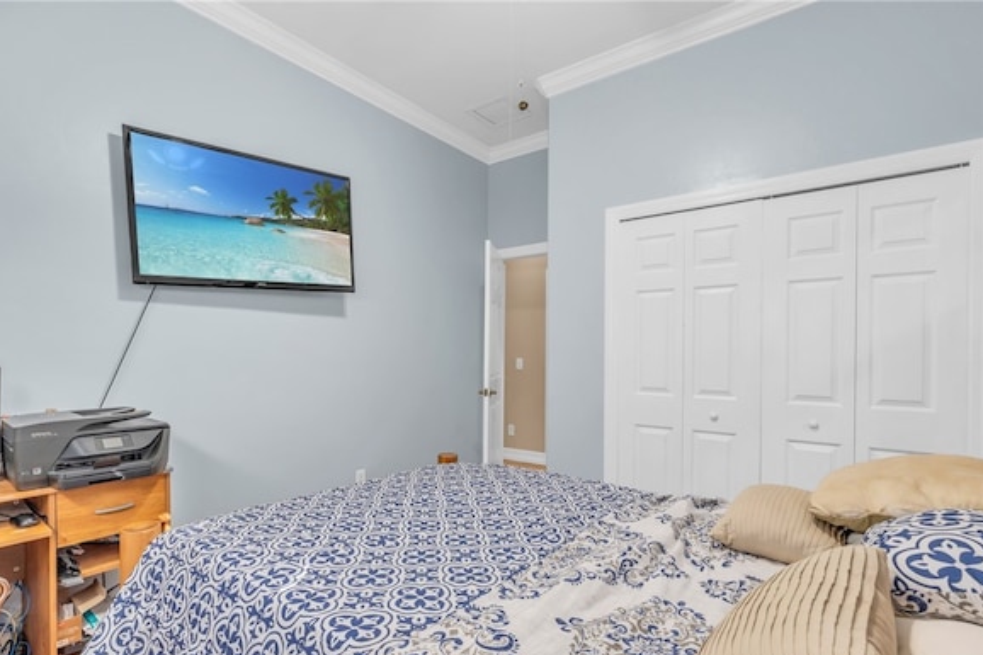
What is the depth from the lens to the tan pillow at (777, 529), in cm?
137.1
